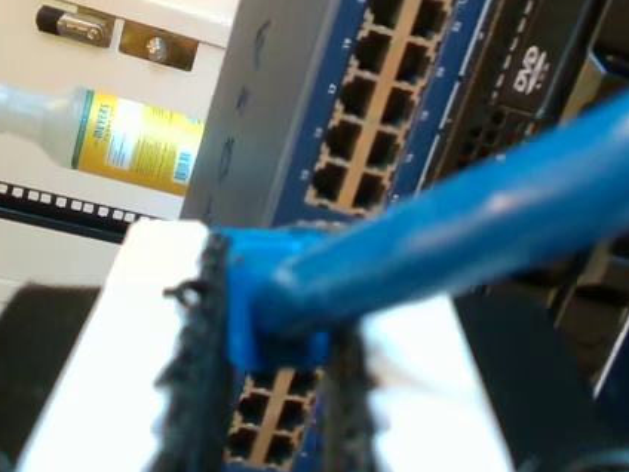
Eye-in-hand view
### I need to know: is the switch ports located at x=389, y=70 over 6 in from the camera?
Yes.

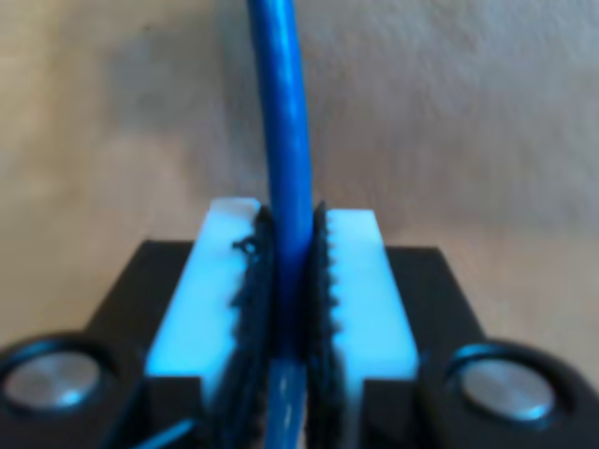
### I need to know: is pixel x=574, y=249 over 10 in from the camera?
No.

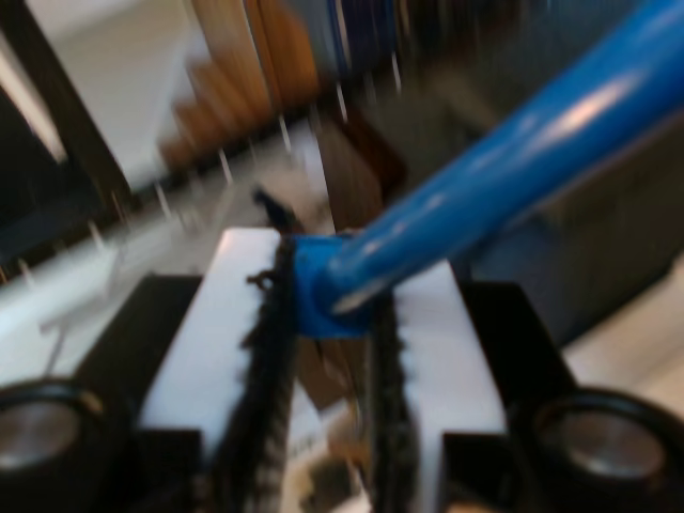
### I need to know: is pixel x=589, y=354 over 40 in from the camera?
Yes.

